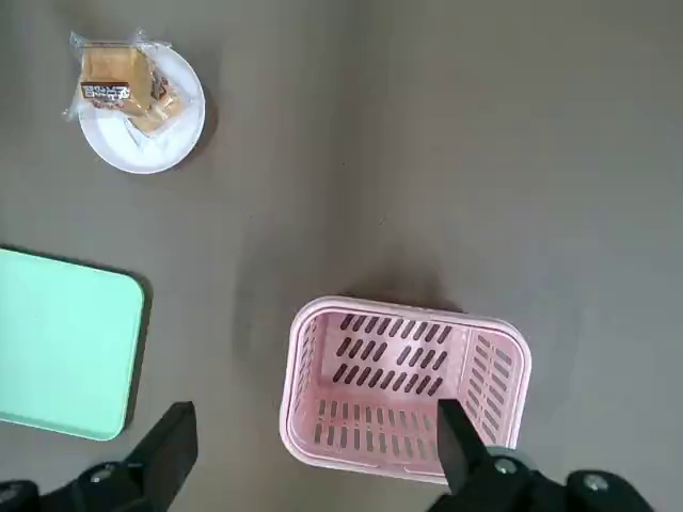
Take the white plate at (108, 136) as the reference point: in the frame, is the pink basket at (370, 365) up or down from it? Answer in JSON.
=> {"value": "down"}
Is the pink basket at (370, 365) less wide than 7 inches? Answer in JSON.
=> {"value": false}
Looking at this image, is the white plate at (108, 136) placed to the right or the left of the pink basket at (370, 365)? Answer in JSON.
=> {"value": "left"}
